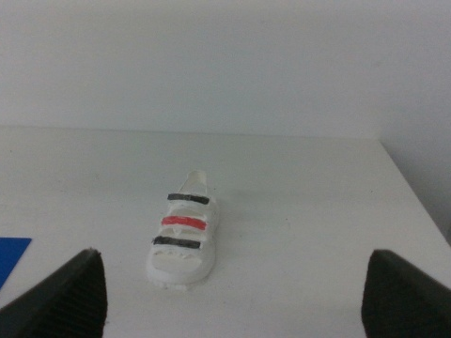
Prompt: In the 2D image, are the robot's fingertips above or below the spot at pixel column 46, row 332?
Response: The robot's fingertips appear above the spot at pixel column 46, row 332 in the 2D image.

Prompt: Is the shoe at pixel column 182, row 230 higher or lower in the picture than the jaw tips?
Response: The shoe at pixel column 182, row 230 is higher in the picture.

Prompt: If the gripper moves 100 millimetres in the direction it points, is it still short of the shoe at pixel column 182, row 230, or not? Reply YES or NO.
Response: YES

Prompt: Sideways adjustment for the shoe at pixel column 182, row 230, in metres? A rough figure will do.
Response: That's 0.03 metres to the left.

